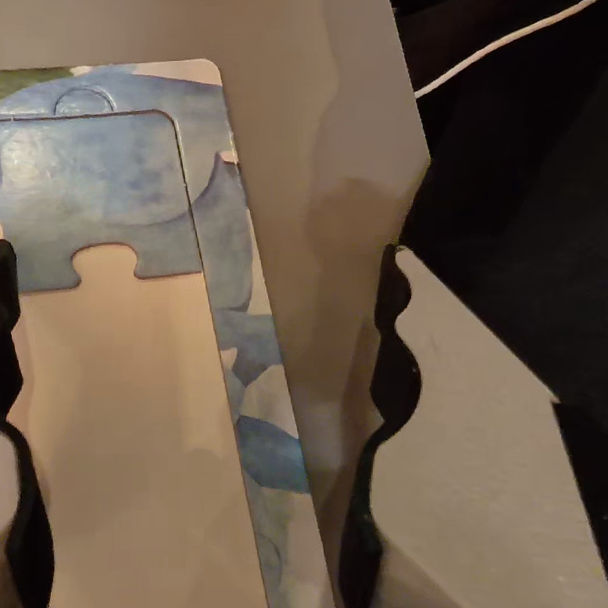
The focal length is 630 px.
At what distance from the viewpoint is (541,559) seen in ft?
0.24

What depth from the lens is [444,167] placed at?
187mm

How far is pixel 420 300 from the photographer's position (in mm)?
117

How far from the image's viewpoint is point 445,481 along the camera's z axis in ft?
0.27

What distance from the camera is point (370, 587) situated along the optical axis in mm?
75

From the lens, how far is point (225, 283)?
0.524ft

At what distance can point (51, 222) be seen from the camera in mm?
148
